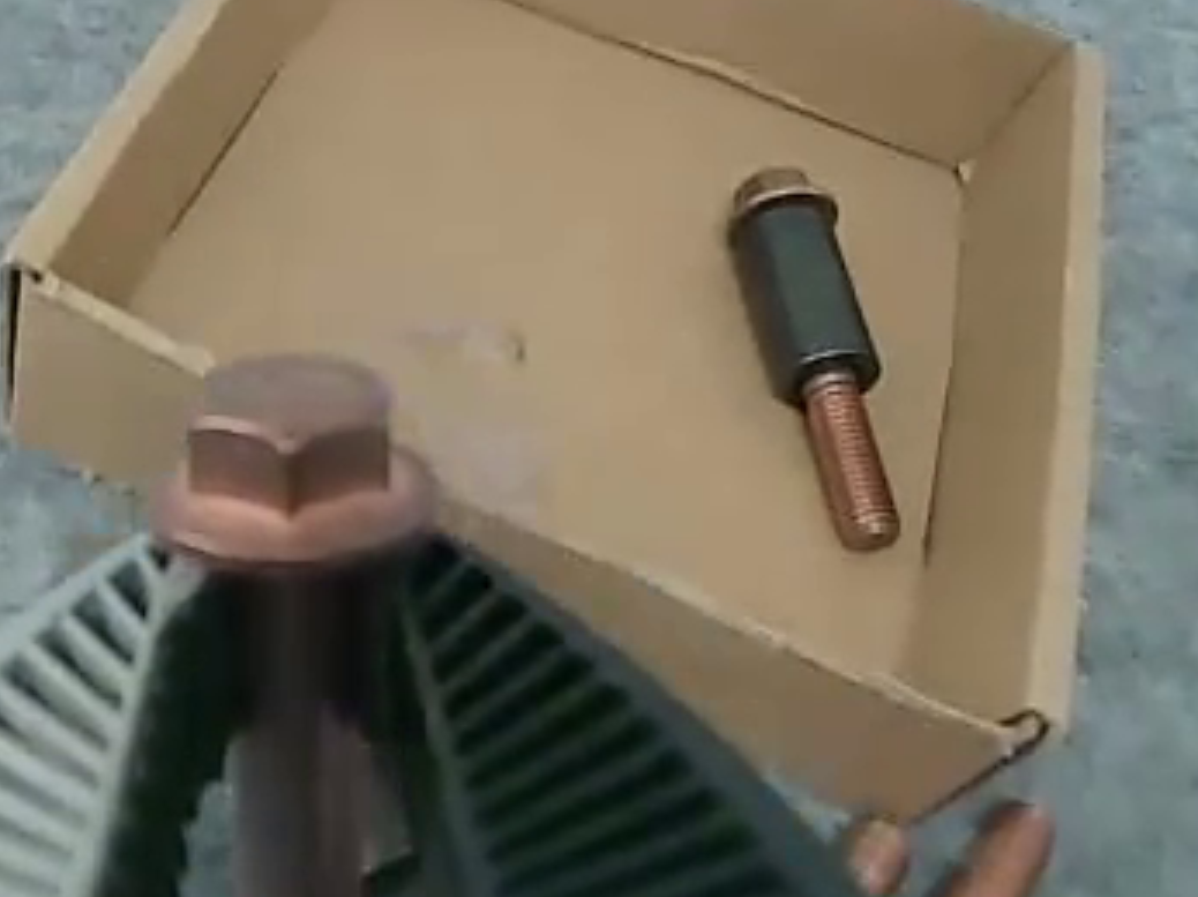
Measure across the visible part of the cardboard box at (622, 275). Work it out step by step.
True size ≈ 15.9 cm
Edges: (144, 65), (1085, 480)
Apparent size = √((1085 - 144)² + (480 - 65)²) = 1028 px
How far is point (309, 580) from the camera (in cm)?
11.1
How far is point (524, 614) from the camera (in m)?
0.107
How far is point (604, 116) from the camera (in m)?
0.324
